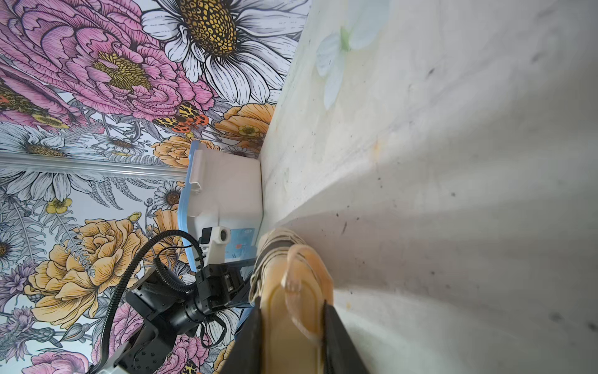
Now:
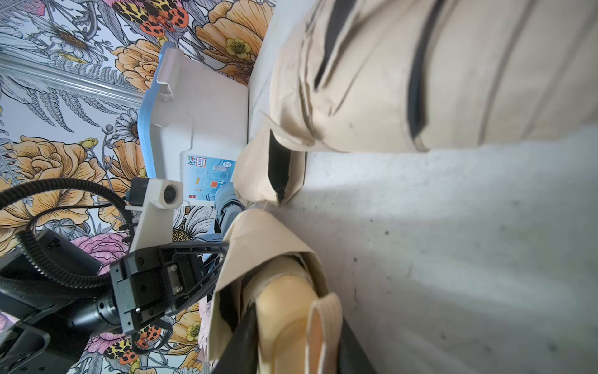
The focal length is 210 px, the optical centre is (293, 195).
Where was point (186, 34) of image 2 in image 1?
[207, 128]
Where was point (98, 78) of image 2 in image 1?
[139, 163]
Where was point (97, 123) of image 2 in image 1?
[140, 199]
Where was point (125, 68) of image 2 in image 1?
[160, 154]
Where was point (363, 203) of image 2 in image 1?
hidden
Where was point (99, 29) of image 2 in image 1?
[142, 135]
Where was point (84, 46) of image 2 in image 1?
[130, 146]
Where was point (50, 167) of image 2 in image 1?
[107, 242]
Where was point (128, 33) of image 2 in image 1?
[163, 134]
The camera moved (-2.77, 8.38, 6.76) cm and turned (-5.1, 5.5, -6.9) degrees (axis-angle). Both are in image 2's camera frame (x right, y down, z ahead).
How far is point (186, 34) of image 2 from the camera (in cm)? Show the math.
In image 1: (207, 128)
Lens distortion: small, but non-square pixels can throw off triangulation
Depth by eye ≈ 46.9 cm
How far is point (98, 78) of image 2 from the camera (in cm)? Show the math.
In image 1: (139, 163)
Lens distortion: small, but non-square pixels can throw off triangulation
Depth by eye ≈ 63.7 cm
